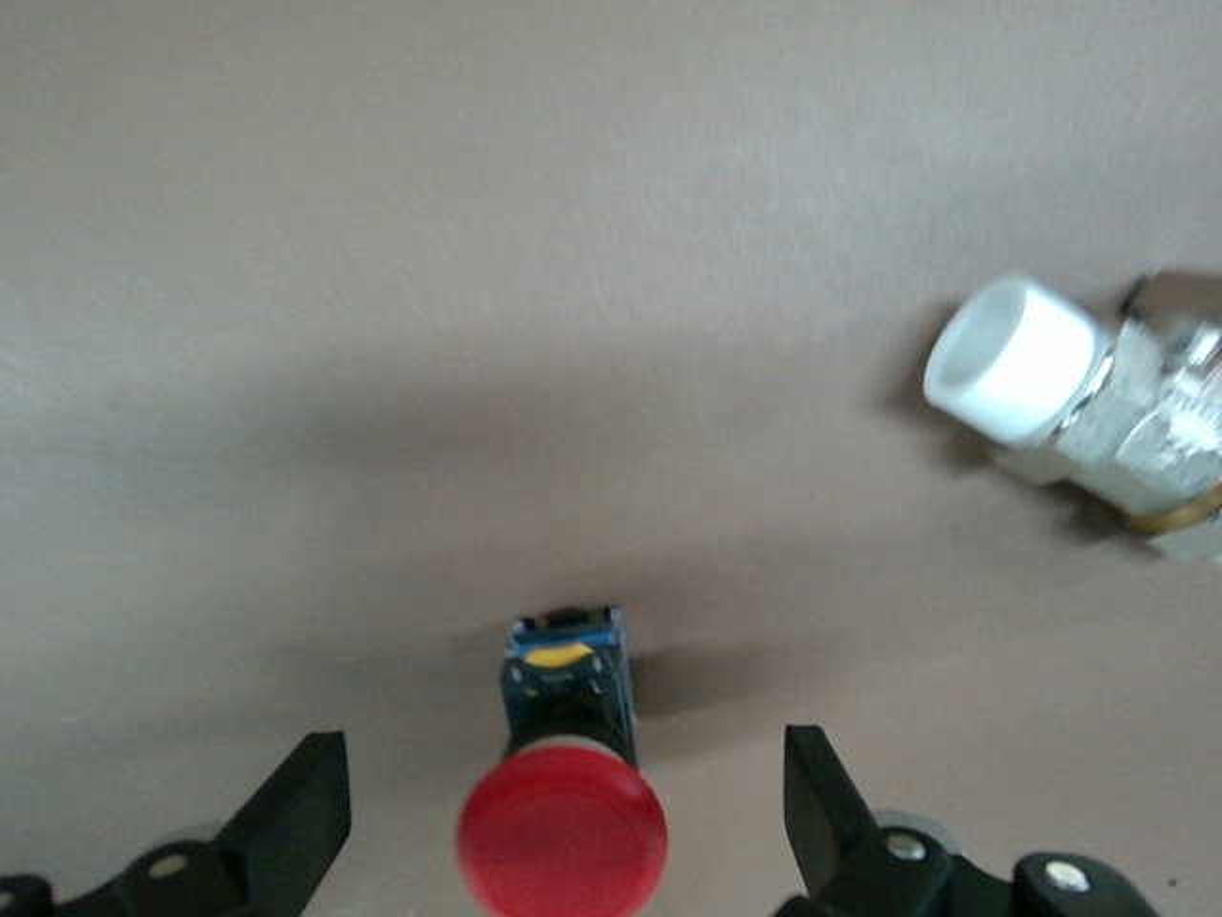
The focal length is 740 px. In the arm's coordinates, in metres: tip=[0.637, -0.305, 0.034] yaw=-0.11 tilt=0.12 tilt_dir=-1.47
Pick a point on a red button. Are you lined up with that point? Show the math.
Red button: at (560, 841)
Where the gripper would land: (570, 746)
Offset right in the image ≈ 0.000 m
Offset up in the image ≈ 0.002 m
Image right, in the arm's axes = (cos(yaw), sin(yaw)) = (cos(-0.11), sin(-0.11)) = (0.994, -0.110)
Image up, in the arm's axes = (-sin(yaw), cos(yaw)) = (0.110, 0.994)
Move = offset right × image right + offset up × image up = 0.000 × (0.994, -0.110) + 0.002 × (0.110, 0.994) = (0.000, 0.002) m
Target = tip + move = (0.637, -0.305) + (0.000, 0.002) = (0.637, -0.303) m
Length of the move = √(0.000² + 0.002²) = 0.002 m
Lined up (within 0.02 m)? 0.002 < 0.02, so yes
